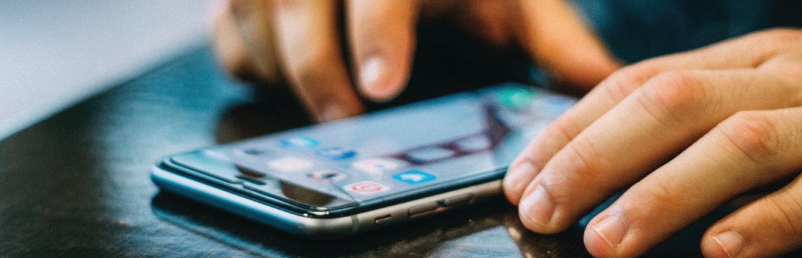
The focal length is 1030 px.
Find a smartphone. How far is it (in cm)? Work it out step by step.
Position in the image: (369, 163)
Opposite edges: (157, 185), (574, 102)
Span in pixels = sqrt((574 - 157)^2 + (185 - 102)^2) = 425 px
Real span ≈ 12.8 cm
Depth = focal length * real span / span in pixels = 1030 * 12.8 / 425 = 31.0 cm
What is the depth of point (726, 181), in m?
0.271
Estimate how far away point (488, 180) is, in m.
0.293
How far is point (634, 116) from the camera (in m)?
0.288
